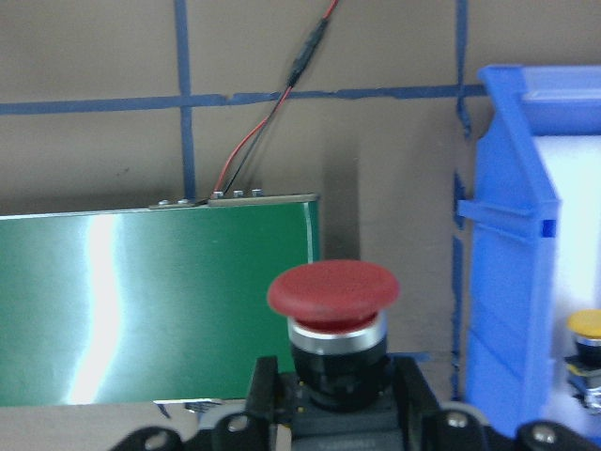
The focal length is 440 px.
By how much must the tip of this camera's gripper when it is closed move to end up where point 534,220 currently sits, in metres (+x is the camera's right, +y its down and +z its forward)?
(0.123, -0.061, 0.092)

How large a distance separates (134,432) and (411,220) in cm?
32.0

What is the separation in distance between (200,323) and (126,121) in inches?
7.40

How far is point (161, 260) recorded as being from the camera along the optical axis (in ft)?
1.064

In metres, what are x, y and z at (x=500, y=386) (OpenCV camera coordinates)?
(0.144, 0.118, 0.319)

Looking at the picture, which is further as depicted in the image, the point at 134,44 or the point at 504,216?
the point at 134,44

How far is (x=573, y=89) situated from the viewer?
0.308 m

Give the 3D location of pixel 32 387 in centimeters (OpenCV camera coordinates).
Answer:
(-21.1, 12.7, 33.9)

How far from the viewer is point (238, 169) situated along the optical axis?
38.1cm

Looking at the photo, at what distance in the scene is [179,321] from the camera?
33.1cm

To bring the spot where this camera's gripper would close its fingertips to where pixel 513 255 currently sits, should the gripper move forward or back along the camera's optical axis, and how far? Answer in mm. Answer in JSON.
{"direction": "forward", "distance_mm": 131}

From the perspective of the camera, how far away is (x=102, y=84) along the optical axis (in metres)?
0.376

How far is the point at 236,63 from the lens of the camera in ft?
1.219

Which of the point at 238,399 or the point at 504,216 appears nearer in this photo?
the point at 504,216

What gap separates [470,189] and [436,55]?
118mm

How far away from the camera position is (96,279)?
1.073 feet

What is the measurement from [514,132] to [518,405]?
0.575 ft

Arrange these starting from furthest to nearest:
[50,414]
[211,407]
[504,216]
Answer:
[50,414], [211,407], [504,216]

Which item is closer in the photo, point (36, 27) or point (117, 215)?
point (117, 215)

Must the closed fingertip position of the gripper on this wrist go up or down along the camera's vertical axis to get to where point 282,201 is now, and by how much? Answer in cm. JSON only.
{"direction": "up", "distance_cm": 7.5}

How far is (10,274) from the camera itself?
329 millimetres

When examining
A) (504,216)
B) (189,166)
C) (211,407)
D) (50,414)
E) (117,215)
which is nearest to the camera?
(504,216)

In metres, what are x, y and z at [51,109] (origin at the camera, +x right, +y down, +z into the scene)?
(-0.219, -0.101, 0.379)

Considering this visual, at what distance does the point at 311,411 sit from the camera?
0.118 m

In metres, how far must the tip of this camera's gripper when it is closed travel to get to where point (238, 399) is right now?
0.203

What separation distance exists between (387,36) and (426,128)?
0.084 meters

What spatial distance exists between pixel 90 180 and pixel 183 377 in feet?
0.626
